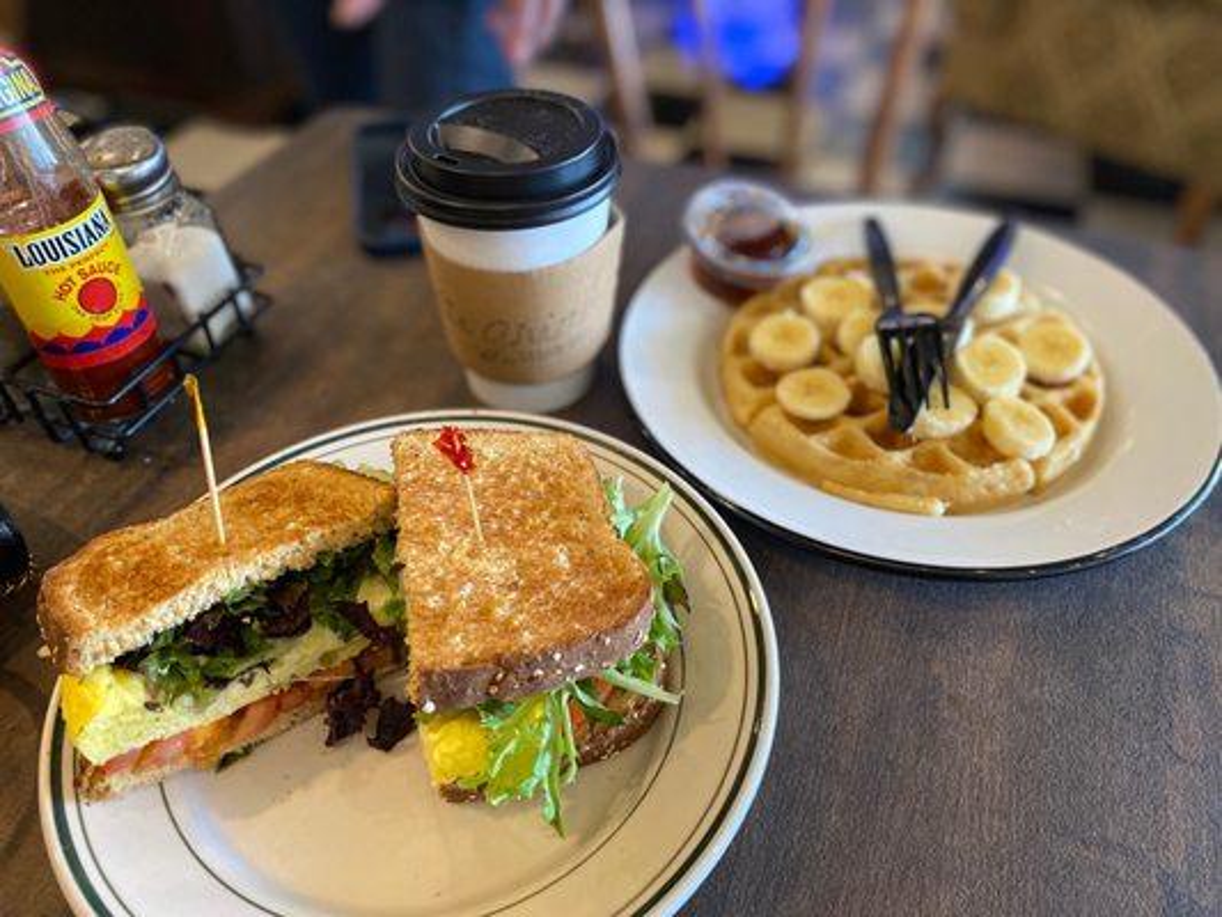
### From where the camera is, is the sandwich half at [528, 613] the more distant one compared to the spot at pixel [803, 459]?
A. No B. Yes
A

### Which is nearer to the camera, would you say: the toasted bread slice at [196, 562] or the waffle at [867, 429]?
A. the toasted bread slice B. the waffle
A

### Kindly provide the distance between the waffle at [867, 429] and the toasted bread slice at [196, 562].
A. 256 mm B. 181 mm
A

